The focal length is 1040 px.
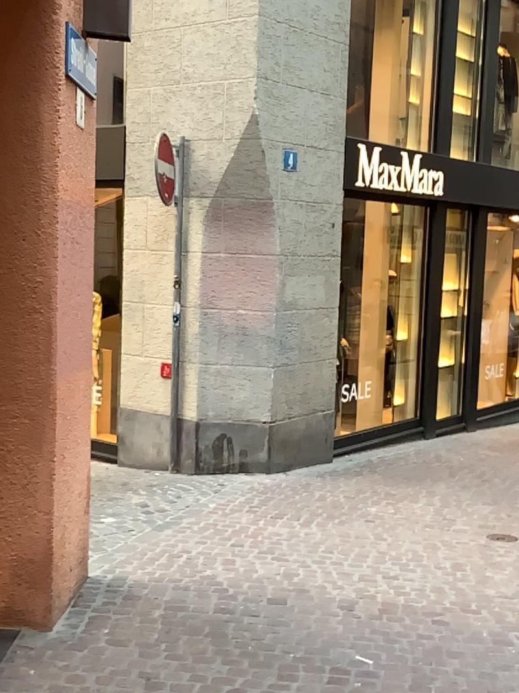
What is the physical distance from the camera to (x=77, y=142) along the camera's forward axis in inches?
174

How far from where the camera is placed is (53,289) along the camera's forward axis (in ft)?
14.2

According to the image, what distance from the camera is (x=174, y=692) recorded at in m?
3.67

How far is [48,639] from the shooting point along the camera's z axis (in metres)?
4.15

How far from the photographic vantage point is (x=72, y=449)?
4.76 m

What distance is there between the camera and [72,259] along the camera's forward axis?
15.0ft

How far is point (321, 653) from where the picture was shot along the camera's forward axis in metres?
4.15
